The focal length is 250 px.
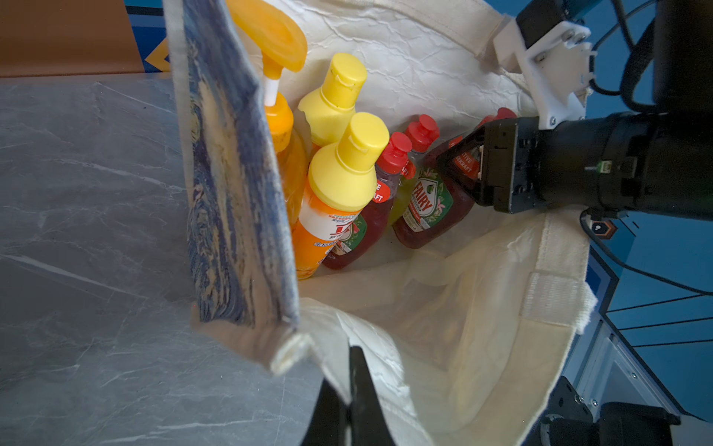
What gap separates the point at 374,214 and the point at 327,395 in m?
0.204

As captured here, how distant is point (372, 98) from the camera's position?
0.241 m

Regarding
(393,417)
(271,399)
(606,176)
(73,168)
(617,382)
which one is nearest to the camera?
(393,417)

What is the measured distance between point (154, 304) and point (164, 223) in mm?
94

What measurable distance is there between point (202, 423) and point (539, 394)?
29.0 centimetres

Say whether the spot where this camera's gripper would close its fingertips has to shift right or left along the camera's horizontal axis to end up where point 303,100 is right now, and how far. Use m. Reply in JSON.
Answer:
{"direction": "left", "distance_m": 0.035}

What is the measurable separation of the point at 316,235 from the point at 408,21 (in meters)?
0.178

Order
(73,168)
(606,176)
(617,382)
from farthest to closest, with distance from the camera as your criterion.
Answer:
(617,382) → (73,168) → (606,176)

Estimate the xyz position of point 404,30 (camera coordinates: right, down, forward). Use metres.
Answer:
(0.045, -0.142, 0.201)

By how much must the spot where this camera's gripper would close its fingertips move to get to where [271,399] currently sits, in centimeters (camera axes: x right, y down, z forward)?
(-8.4, 13.3, 17.6)

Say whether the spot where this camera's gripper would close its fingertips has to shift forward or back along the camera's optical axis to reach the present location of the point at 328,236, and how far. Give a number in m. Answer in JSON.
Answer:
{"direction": "forward", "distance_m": 0.126}

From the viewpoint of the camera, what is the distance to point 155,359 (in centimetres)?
25.2

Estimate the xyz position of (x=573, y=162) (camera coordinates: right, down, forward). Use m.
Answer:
(0.152, -0.036, 0.169)

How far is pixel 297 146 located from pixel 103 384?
0.275 meters

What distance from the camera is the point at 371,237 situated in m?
0.289

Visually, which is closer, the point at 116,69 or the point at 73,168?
the point at 73,168

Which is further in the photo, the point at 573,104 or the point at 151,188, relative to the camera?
the point at 151,188

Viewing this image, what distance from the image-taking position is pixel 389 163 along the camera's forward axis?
0.225m

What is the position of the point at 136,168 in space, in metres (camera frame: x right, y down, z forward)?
(-0.281, -0.062, 0.330)

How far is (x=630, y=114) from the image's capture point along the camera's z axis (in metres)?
0.155

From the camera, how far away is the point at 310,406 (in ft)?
0.921

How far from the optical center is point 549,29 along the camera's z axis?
0.179m

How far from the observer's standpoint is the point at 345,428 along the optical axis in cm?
6.0

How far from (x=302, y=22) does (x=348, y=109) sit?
0.207 ft

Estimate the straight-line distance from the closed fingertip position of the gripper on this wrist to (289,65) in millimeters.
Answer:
133

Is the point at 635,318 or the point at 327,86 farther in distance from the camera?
the point at 635,318

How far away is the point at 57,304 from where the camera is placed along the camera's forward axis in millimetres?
244
